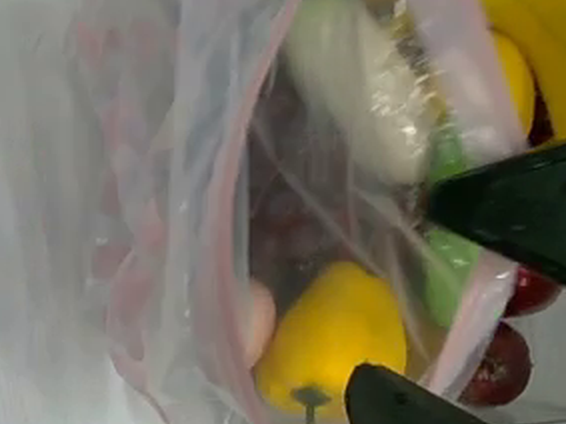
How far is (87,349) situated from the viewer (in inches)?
16.72

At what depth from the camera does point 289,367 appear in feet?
1.393

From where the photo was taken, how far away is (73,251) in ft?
1.415

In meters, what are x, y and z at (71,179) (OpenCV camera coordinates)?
(-0.121, -0.019, 0.438)

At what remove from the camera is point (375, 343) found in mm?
432

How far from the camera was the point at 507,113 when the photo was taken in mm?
226

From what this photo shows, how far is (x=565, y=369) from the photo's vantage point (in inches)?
21.64

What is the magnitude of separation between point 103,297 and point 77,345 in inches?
1.24

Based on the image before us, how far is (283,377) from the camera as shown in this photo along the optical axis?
0.428 metres

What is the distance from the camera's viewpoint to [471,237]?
229mm

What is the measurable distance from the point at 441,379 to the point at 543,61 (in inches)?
11.61

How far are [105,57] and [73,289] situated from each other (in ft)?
0.455

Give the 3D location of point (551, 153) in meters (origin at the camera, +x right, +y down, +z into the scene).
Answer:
(0.068, -0.015, 0.220)

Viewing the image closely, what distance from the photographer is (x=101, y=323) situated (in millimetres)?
431

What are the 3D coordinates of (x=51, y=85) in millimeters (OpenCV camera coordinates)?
(-134, -74, 442)

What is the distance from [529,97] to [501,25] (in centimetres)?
4.4
